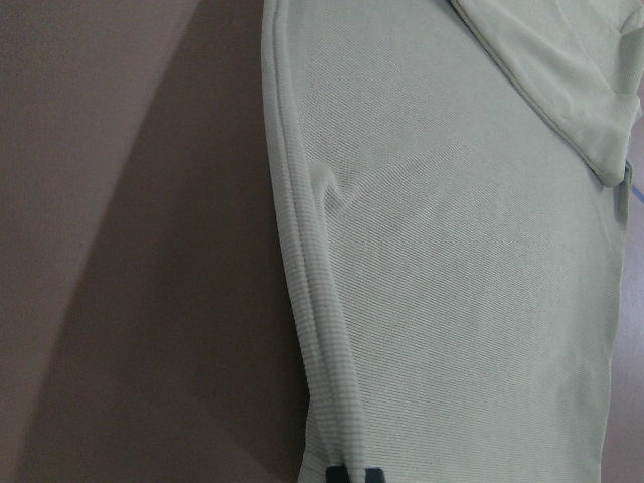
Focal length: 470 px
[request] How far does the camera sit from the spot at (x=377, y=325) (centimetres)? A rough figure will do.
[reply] About 31 centimetres.
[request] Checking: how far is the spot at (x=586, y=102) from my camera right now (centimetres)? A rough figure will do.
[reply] About 50 centimetres.
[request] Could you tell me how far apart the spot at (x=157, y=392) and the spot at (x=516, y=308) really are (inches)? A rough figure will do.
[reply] About 12 inches.
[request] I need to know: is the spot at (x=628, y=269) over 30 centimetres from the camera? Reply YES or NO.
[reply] YES.
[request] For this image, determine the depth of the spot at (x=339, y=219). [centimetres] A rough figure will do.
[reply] About 30 centimetres.
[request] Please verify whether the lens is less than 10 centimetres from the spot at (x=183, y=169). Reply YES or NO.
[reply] NO.
